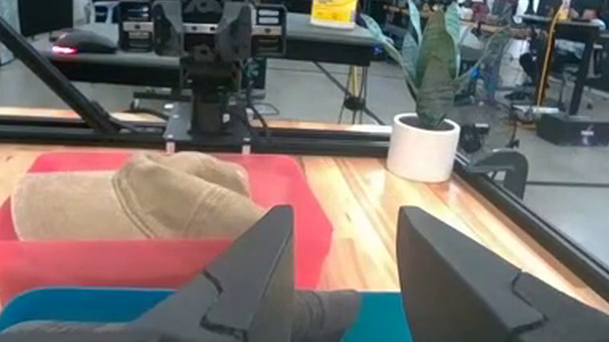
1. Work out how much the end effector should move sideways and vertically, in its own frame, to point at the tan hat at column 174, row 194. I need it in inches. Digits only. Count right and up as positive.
[-4.0, -4.3]
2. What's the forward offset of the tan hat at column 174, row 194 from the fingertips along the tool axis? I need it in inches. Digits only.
9.2
